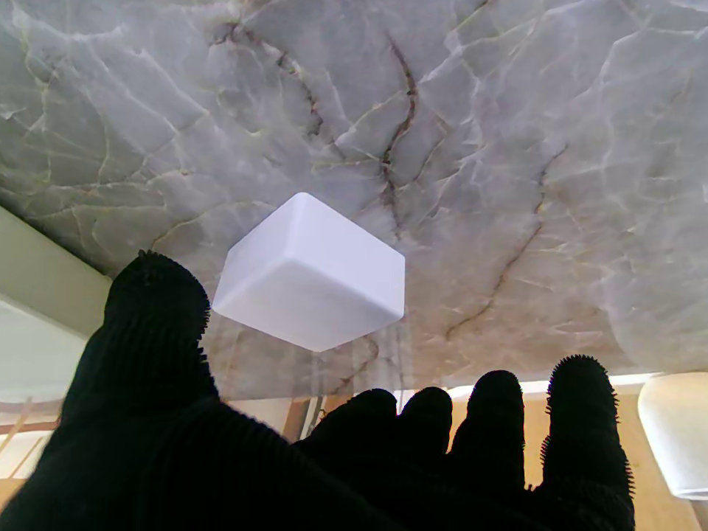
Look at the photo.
Prompt: Which one is more in the foreground, the white block at (311,273) or the point at (620,61)?
Response: the point at (620,61)

Prompt: Could you work out the distance between the white block at (311,273) and the point at (606,244)?
Response: 122 mm

Prompt: Give the depth of the point at (217,240) relative to the camera.
Response: 178 mm

